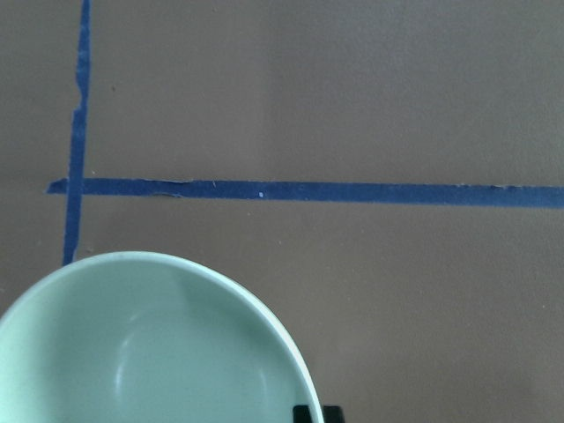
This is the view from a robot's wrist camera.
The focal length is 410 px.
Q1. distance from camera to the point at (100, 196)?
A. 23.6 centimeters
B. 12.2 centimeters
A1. A. 23.6 centimeters

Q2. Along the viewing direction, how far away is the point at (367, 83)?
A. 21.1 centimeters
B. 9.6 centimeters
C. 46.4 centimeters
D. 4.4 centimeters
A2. A. 21.1 centimeters

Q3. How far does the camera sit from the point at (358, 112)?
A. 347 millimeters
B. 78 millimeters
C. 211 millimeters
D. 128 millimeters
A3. C. 211 millimeters

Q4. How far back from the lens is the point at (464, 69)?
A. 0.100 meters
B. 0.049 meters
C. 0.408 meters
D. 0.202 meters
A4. D. 0.202 meters

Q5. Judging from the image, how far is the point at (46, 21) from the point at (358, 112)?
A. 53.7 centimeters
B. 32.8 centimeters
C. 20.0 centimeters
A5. C. 20.0 centimeters

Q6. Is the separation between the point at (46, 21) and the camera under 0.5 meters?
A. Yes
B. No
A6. A. Yes

